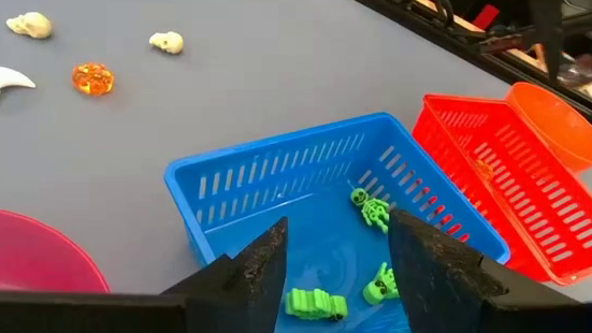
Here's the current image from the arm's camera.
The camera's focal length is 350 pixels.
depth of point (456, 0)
75.5 centimetres

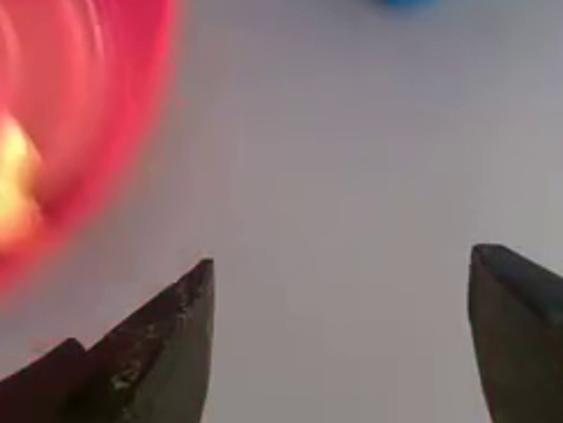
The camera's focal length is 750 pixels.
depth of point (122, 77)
14.9 centimetres

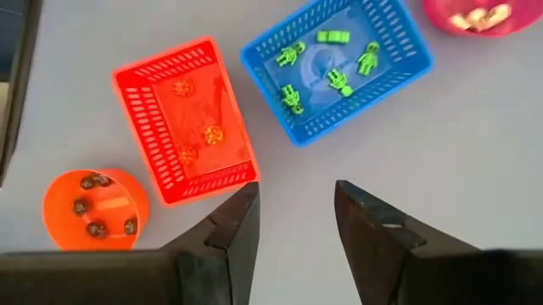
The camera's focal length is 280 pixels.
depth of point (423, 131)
32.0 centimetres

